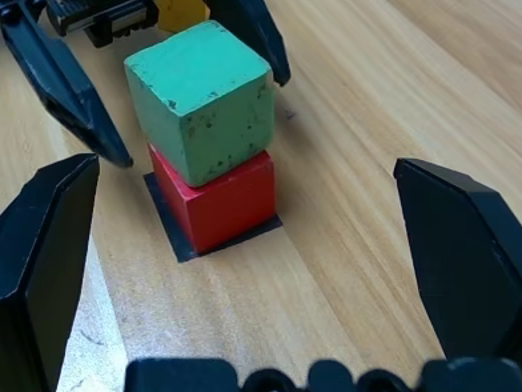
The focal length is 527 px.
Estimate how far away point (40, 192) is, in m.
0.10
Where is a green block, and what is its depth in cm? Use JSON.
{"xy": [197, 99], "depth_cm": 17.9}
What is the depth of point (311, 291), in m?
0.21
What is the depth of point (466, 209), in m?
0.10
